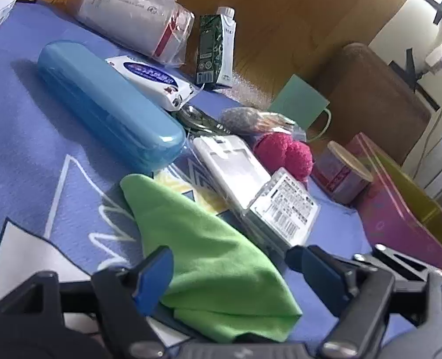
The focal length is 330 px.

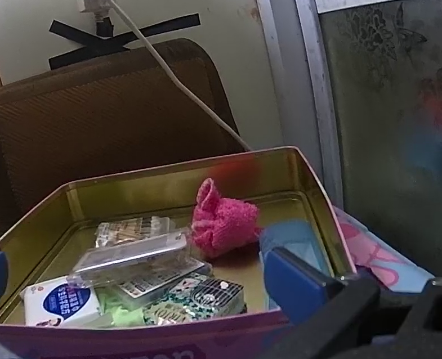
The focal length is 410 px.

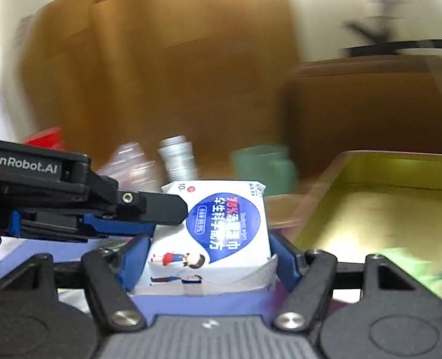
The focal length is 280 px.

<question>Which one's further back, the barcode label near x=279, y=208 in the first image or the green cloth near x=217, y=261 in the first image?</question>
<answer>The barcode label is the farther one.</answer>
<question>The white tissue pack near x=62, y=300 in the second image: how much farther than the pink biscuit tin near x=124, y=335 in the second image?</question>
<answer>Close to 11.7 centimetres.</answer>
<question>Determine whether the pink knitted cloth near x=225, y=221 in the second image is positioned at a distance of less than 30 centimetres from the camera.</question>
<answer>no</answer>
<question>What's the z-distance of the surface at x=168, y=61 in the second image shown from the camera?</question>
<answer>About 56.6 centimetres.</answer>
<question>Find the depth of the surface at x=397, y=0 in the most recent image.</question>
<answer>Estimated at 30.3 centimetres.</answer>
